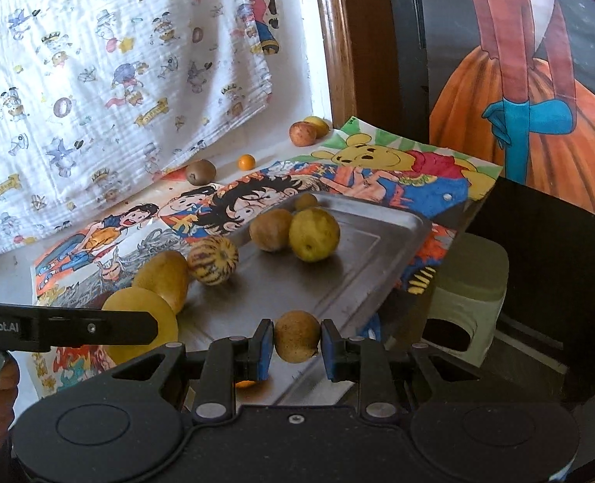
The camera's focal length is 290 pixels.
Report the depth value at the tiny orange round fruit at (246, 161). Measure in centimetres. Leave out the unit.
55.1

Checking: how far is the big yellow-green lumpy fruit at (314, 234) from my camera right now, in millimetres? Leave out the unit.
266

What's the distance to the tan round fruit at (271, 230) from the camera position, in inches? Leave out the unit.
11.8

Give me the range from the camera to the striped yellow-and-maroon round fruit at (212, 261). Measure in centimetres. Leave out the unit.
25.8

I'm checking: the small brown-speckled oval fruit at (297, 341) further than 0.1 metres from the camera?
yep

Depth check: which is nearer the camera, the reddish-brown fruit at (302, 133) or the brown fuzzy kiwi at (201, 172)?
brown fuzzy kiwi

